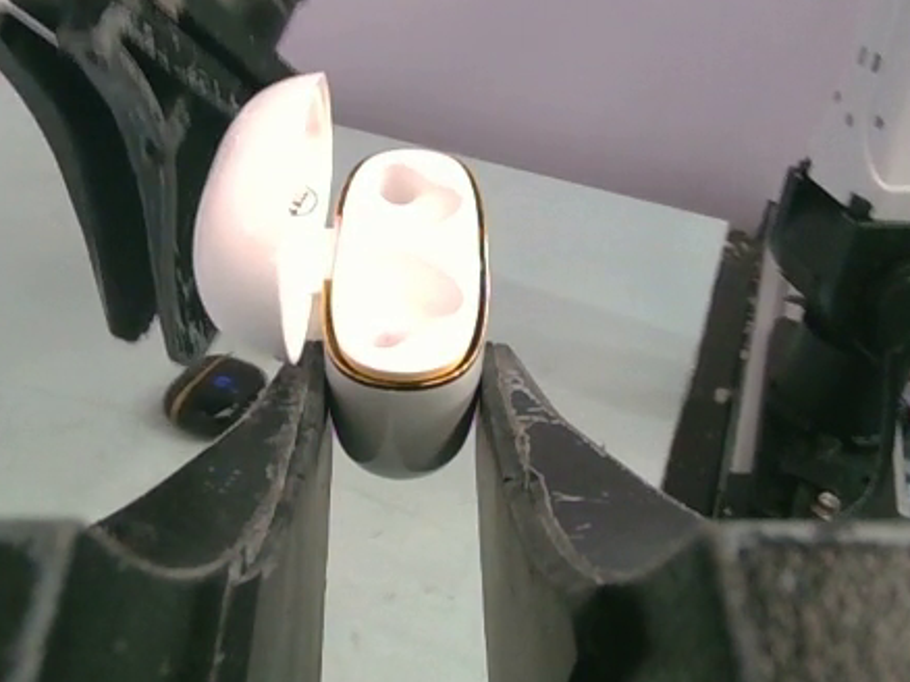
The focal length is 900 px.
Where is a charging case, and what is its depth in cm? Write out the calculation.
Pixel: (358, 277)
Endpoints: (226, 133), (478, 381)
Span in the image = √((478 - 226)² + (381 - 133)²) = 354 px
Actual span ≈ 4.9 cm
Depth = focal length · actual span / span in the image = 900 · 4.9 / 354 = 12.5 cm
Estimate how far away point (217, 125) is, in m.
0.271
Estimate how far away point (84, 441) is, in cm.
44.2
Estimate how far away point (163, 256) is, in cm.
28.2
